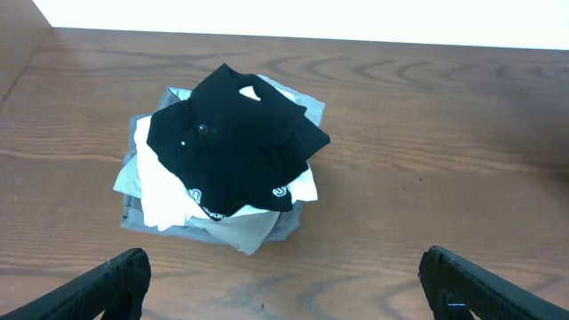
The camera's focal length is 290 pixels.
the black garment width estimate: 195 millimeters
